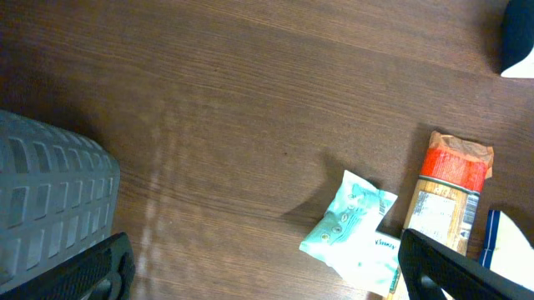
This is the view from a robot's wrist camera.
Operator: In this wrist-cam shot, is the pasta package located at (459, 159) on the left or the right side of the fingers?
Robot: Right.
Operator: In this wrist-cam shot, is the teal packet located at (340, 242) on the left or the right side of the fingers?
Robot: Right.
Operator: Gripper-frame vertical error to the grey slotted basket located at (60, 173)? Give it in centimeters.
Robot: 4 centimeters down.
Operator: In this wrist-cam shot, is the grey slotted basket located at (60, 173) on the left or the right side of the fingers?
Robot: Left.
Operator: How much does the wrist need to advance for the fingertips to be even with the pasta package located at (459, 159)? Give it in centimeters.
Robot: 24 centimeters.
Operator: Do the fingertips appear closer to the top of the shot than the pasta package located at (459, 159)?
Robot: Nope.
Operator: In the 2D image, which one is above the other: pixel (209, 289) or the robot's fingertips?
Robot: The robot's fingertips.
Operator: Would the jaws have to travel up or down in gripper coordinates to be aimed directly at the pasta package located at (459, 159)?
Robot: Down.
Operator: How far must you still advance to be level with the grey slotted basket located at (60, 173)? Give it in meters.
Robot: 0.12 meters.
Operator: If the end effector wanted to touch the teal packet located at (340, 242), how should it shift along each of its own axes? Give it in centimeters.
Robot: 9 centimeters right, then 18 centimeters down, then 18 centimeters forward.
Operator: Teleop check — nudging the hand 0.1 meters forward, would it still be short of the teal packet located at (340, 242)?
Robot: Yep.
